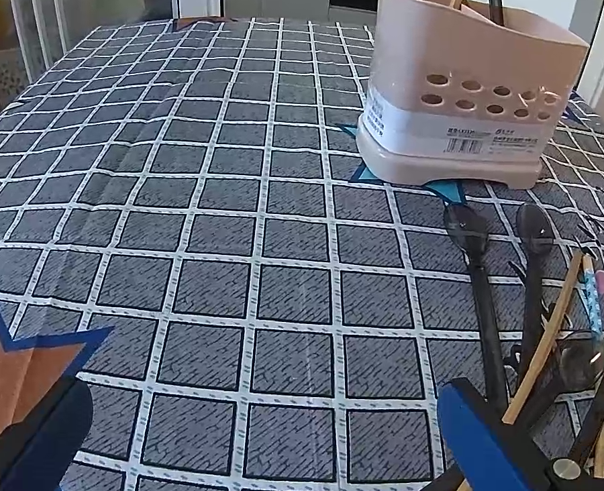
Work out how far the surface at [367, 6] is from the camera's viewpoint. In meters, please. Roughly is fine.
1.74 m
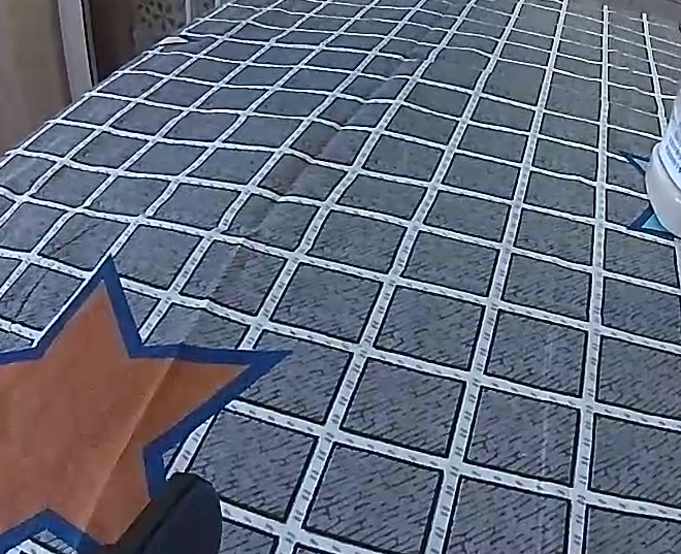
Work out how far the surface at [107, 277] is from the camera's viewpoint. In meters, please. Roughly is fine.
0.27 m
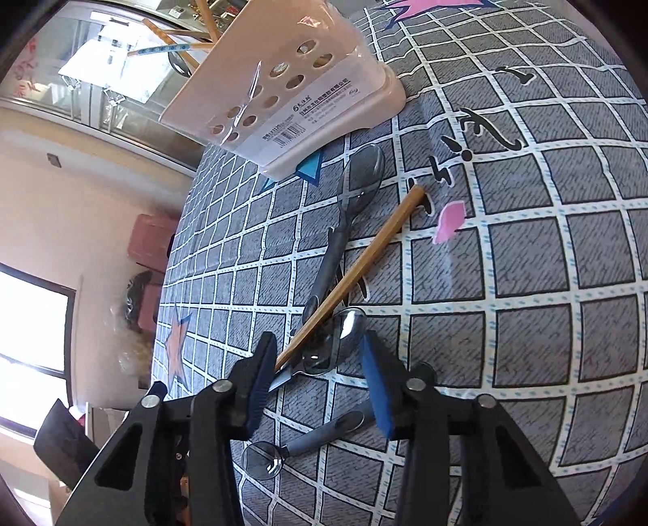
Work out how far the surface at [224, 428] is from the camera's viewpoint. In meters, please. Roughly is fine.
0.06 m
